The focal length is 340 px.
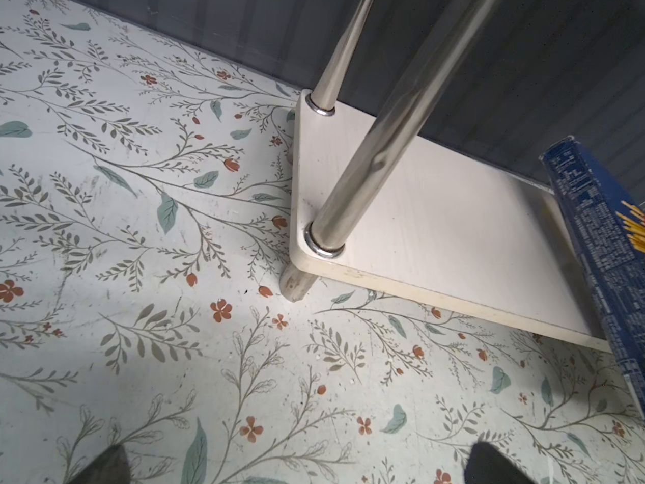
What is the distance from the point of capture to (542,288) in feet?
1.056

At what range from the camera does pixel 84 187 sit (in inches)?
9.95

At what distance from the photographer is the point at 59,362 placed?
182 mm

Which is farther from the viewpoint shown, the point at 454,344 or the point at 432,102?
the point at 454,344

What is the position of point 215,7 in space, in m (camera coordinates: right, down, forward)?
(-0.137, -0.274, 0.442)

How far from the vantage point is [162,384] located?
0.199m

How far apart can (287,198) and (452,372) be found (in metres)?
0.215

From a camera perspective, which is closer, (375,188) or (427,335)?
(375,188)

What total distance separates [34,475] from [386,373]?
9.02 inches

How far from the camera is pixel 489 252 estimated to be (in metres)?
0.319

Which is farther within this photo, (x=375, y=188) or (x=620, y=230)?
(x=620, y=230)

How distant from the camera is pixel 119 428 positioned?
177 millimetres

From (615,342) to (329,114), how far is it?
0.297m

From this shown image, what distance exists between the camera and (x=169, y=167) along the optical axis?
30.1 centimetres

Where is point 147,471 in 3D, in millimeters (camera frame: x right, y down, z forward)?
(-94, 116, 171)

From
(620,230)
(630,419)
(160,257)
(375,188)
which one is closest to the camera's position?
(375,188)

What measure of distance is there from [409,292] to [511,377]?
16.7cm

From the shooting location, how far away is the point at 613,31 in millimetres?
514

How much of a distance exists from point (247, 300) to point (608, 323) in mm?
292

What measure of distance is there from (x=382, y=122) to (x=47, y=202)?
0.771ft

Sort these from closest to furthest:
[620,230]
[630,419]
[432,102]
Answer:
[432,102]
[620,230]
[630,419]

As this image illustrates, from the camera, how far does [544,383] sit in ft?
1.150

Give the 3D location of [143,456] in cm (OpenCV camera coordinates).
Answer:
(-9.8, 11.0, 17.5)
